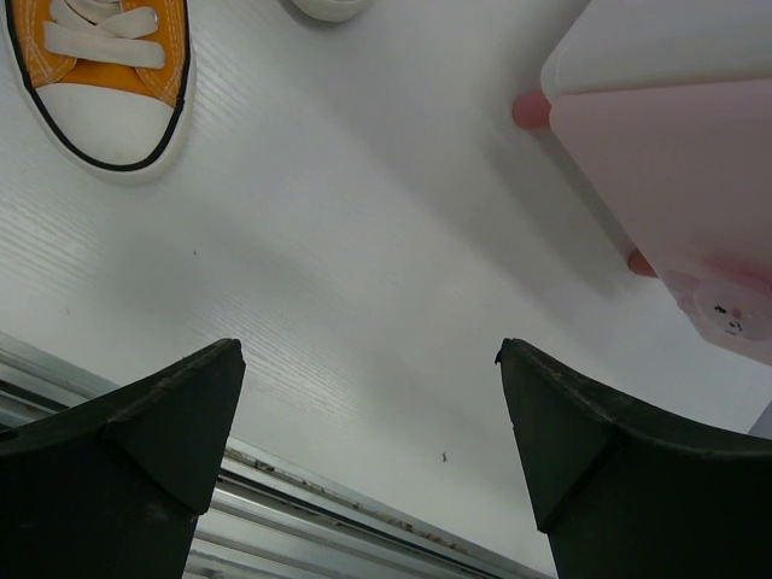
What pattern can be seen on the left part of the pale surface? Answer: It shows fine, parallel diagonal lines.
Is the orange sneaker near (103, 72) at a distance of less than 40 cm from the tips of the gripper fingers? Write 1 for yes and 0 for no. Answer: 1
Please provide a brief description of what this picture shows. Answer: The picture shows a pale surface with an orange and white sneaker at the upper left, part of a pink and white object at the right, and two dark gripper fingers in the foreground.
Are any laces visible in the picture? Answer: Yes, at the upper left.
